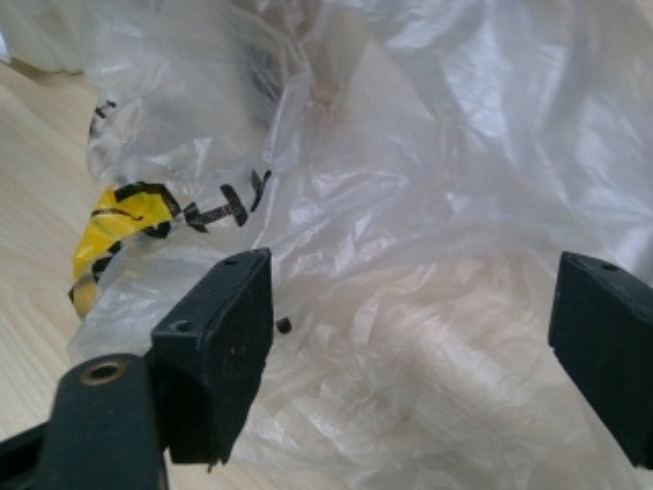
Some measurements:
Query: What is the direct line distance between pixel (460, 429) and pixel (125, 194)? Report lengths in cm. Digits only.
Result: 19.2
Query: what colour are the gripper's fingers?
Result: the gripper's fingers are black.
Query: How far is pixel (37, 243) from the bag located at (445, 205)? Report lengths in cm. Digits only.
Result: 22.4
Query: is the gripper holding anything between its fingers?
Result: no, it doesn't look like it's gripping anything, though there's crinkled plastic right in front of it.
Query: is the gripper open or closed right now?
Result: it's open, with a wide gap between the two fingers.
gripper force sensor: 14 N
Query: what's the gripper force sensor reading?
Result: the gripper force sensor reads 14 N.
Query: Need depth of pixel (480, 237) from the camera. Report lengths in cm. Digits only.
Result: 20.7
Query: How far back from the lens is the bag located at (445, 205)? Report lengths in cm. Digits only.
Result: 21.5
